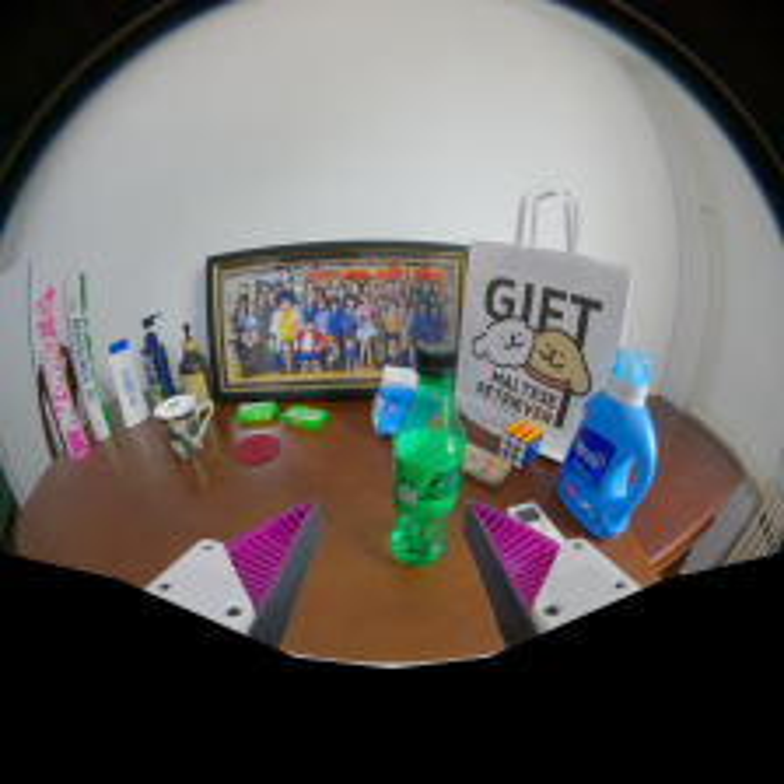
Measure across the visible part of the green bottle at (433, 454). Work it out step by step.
Physical size ≈ 5.9 cm
Edges: (393, 453), (463, 456)
Size in the image = √((463 - 393)² + (456 - 453)²) = 70 px
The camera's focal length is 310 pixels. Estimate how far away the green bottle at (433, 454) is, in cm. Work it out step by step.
Depth = focal length × physical size / size in the image = 310 × 5.9 / 70 = 26.1 cm
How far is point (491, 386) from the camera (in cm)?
55.6
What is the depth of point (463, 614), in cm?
24.7
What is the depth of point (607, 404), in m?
0.31
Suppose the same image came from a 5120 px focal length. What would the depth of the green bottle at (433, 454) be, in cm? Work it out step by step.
Depth = focal length × physical size / size in the image = 5120 × 5.9 / 70 = 431.5 cm
